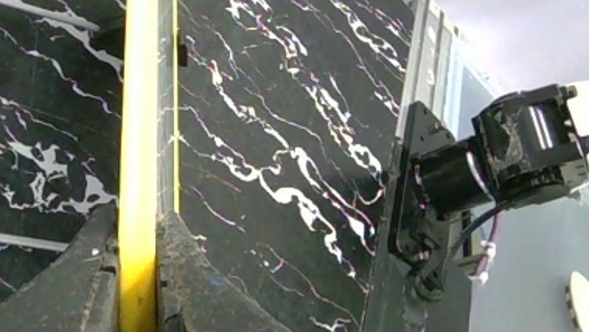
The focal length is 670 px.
I'd like the distance from the camera to point 294,22. I need it in cm. Digits only. 63.2
I'd like the distance from the camera to point 320,93. I need it in cm. Digits only. 62.0
I'd like the distance from the camera to point 431,185. I need it in cm. Digits only. 66.2
I'd like the distance from the camera to point 372,93. I need it in cm. Digits only. 68.9
I'd like the distance from the camera to point 350,162. I need it in cm. Digits only. 61.4
I'd like the distance from the camera to point 313,20. I need it in cm. Digits only. 65.5
How far from the camera would you say point 356,155 is? I need it in cm. Digits only. 62.5
